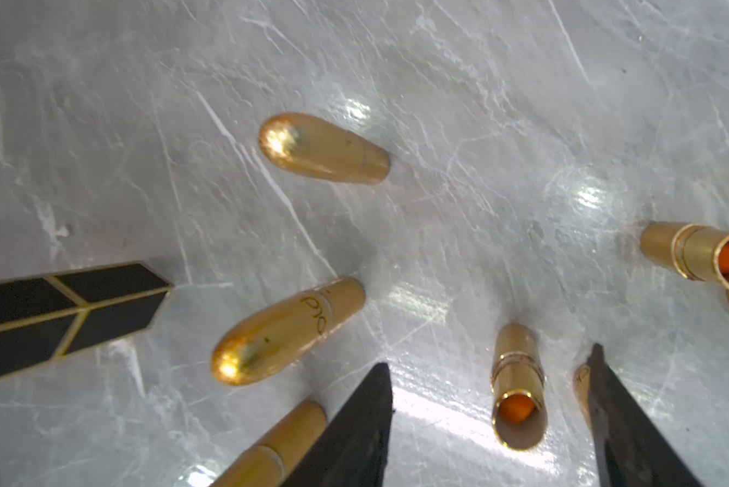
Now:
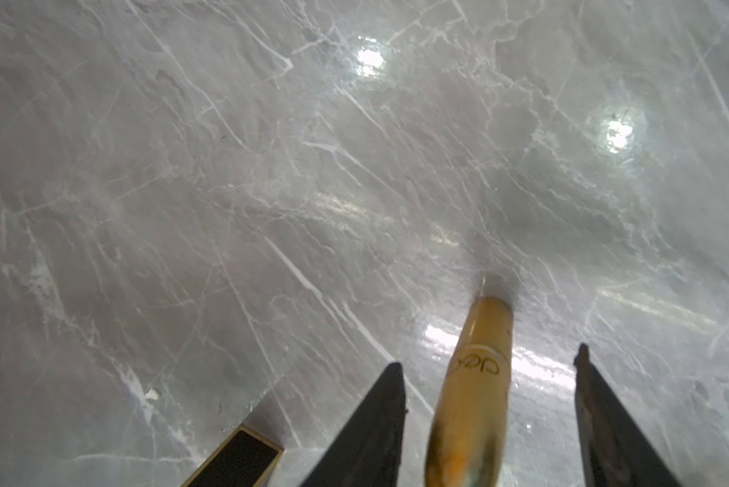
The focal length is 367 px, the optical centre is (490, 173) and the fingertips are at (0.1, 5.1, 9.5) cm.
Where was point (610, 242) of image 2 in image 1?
[469, 104]
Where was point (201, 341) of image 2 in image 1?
[120, 181]
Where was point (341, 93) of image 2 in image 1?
out of view
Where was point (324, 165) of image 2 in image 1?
[255, 36]
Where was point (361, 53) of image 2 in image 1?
out of view
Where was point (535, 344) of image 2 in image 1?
[407, 188]
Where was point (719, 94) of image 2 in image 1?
out of view
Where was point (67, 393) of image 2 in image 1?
out of view
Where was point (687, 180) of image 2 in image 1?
[527, 58]
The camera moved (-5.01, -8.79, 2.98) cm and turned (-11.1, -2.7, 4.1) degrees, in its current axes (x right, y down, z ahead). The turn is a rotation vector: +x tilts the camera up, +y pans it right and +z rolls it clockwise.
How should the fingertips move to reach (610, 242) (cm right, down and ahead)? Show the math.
Same point in image 1: (469, 104)
Lens distortion: small
With the camera's turn undone = (469, 104) rotated by (11.1, 2.7, -4.1) degrees = (478, 28)
Shift in y = 28 − 242 = -214 px
Pixels from centre = 28 − 173 = -145 px
Depth = (focal length × move down − pixels from centre × move ahead) ÷ shift = (367 × (-8.79) − (-145) × 2.98) ÷ (-214) = (-3225.93 − (-432.1)) ÷ (-214) = -2793.83 ÷ (-214) = 13.1 cm
Right of the camera ≈ 4.3 cm
Down from the camera ≈ 2.3 cm
From the fingertips = (right, down, depth) − fingertips = (4.3, 2.3, 13.1) − (0.1, 5.1, 9.5) = (4.2, -2.8, 3.6) cm
Between the fingers? no
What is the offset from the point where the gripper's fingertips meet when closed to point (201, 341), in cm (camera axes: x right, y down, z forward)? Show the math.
Same point in image 1: (120, 181)
Lens distortion: small
With the camera's turn undone = (120, 181) rotated by (11.1, 2.7, -4.1) degrees = (150, 136)
Shift in y = 136 − 341 = -205 px
Pixels from centre = 136 − 173 = -37 px
Depth = (focal length × move down − pixels from centre × move ahead) ÷ shift = (367 × (-8.79) − (-37) × 2.98) ÷ (-205) = (-3225.93 − (-110.26)) ÷ (-205) = -3115.67 ÷ (-205) = 15.2 cm
Right of the camera ≈ -12.0 cm
Down from the camera ≈ 6.5 cm
From the fingertips = (right, down, depth) − fingertips = (-12.0, 6.5, 15.2) − (0.1, 5.1, 9.5) = (-12.1, 1.4, 5.7) cm
Between the fingers? no
